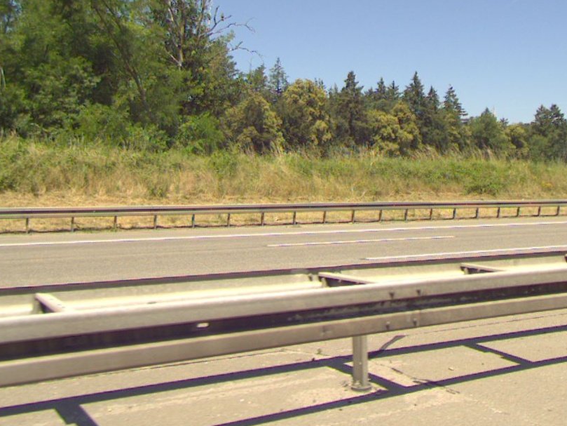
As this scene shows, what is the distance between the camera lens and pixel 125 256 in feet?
42.2

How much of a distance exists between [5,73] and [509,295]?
38776 millimetres

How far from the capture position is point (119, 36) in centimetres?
3888

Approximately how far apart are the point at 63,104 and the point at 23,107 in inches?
85.5

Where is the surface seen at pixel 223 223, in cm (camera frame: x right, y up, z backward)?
(-202, -32, -2330)

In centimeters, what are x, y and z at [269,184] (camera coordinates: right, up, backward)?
(-57, 112, -2817)

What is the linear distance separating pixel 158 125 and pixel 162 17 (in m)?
10.5

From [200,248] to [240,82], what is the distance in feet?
117

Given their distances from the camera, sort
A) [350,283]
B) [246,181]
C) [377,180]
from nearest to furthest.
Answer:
[350,283] < [246,181] < [377,180]

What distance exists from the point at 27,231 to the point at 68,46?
70.5ft

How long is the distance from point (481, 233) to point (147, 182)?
42.1 feet

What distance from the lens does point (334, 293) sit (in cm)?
407

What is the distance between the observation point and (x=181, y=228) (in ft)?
68.6

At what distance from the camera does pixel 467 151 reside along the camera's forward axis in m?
37.8

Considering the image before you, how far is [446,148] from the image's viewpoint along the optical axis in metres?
36.1

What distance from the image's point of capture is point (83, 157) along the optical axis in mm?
25232

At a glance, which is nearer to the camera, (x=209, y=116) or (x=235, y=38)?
(x=209, y=116)

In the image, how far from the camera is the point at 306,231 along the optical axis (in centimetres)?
1942

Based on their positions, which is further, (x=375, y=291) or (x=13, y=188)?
(x=13, y=188)

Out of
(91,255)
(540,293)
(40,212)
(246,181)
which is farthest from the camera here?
(246,181)

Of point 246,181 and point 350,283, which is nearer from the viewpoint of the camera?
point 350,283

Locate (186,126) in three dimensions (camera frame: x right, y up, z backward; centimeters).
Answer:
(-576, 491, -4051)

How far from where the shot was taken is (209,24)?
4379 cm
